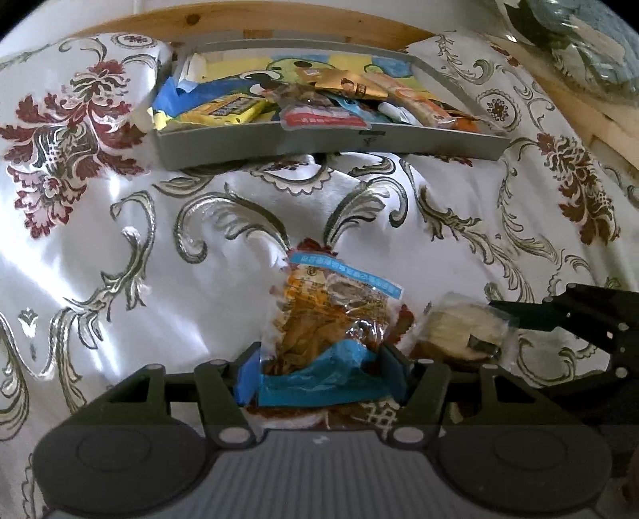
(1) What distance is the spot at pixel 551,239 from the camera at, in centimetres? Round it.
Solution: 25
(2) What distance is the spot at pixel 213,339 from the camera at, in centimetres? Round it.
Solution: 15
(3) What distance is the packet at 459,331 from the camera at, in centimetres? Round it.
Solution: 15
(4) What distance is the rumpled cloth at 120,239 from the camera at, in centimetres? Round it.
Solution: 14
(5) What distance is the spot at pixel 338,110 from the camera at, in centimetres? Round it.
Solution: 21
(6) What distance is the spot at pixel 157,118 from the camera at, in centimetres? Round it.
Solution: 17
